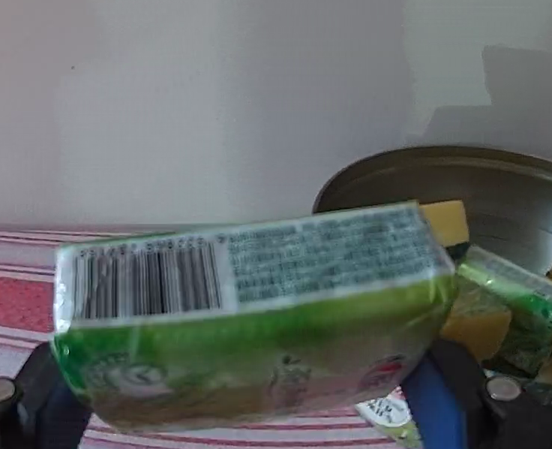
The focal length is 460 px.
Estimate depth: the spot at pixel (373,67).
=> About 31.0 cm.
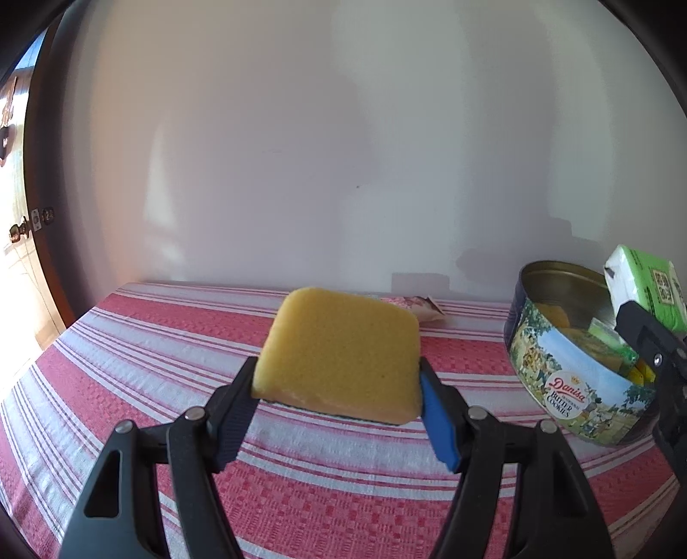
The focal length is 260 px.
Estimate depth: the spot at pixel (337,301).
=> About 11.3 cm.
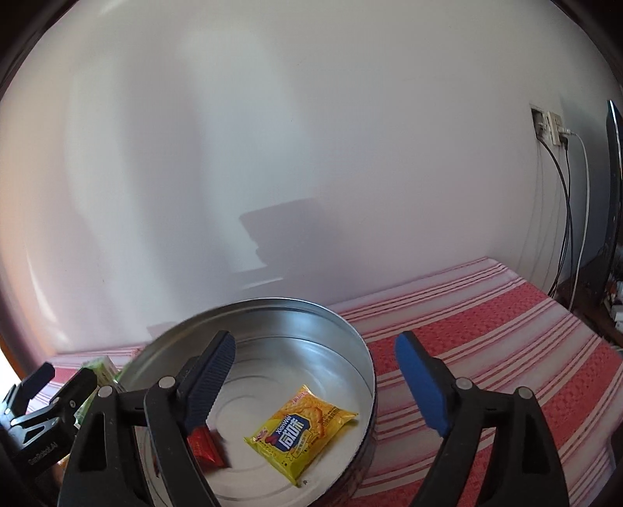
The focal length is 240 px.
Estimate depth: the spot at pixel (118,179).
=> About 23.7 cm.
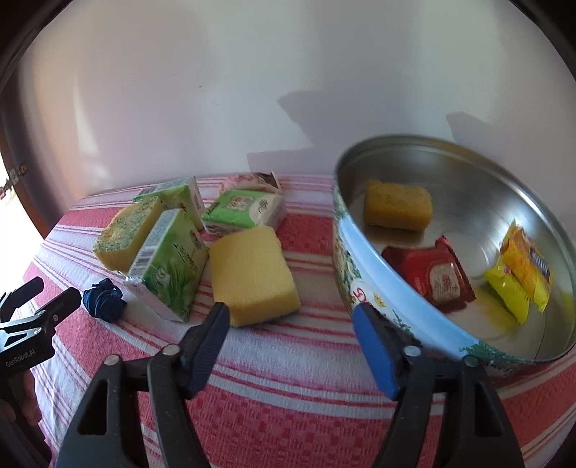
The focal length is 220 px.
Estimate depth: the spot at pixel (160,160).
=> About 30.9 cm.
